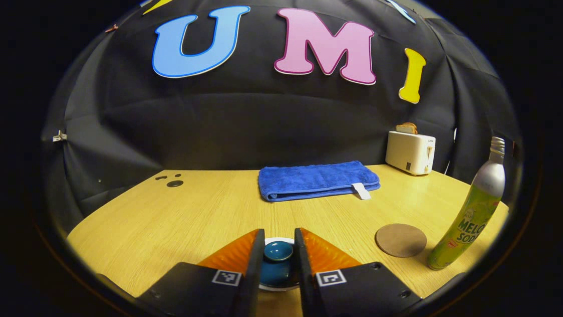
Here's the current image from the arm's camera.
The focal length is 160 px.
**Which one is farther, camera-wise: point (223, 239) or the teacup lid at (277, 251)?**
point (223, 239)

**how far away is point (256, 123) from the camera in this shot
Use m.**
~0.483 metres

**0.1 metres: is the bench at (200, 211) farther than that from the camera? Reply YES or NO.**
YES

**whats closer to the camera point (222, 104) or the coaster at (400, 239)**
the coaster at (400, 239)

